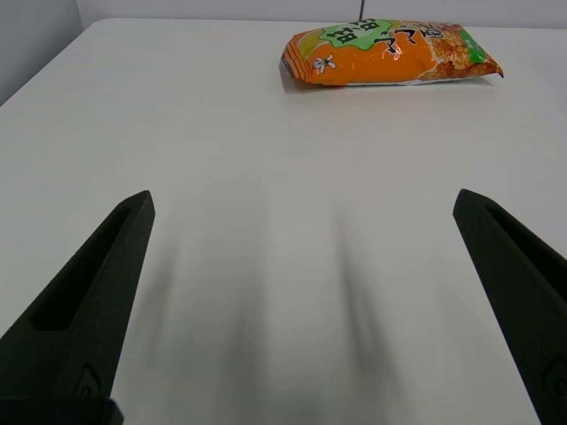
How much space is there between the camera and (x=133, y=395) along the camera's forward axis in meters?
0.17

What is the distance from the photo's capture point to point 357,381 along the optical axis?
18.1 cm

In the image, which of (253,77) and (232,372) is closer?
(232,372)

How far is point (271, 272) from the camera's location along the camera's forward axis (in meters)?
0.23

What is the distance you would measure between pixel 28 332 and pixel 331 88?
15.43 inches

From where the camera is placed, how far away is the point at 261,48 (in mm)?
502

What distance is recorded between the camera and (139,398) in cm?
17.3

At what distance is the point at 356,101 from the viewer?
399 mm

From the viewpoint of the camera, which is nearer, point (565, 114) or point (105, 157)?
point (105, 157)

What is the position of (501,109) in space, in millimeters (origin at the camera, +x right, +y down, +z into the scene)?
(213, -101, 393)

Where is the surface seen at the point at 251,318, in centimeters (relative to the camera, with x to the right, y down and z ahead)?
(-1.7, 5.5, 20.6)

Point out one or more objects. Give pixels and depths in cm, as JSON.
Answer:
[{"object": "cookie", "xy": [388, 51], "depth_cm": 39.9}]

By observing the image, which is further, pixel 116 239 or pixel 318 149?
pixel 318 149

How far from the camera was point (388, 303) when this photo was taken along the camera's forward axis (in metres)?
0.21

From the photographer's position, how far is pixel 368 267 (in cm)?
23.5

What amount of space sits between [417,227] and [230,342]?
0.469ft

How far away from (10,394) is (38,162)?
0.985 feet
